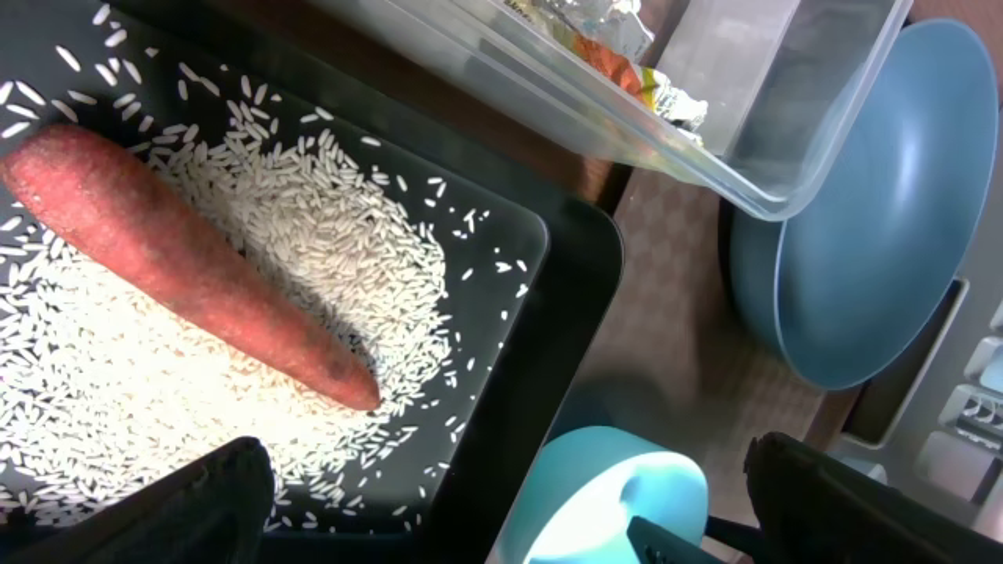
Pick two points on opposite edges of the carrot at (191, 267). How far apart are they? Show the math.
True size ~ 12.9 cm
Opposite edges: (26, 143), (377, 406)
Size in the image = sqrt((377 - 26)**2 + (406 - 143)**2) = 439 px
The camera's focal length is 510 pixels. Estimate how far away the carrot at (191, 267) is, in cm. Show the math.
Depth = focal length * true size / size in the image = 510 * 12.9 / 439 = 15.0 cm
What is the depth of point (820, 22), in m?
0.167
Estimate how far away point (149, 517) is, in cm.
6.5
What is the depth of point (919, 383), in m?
0.391
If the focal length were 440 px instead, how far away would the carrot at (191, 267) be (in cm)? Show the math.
Depth = focal length * true size / size in the image = 440 * 12.9 / 439 = 12.9 cm
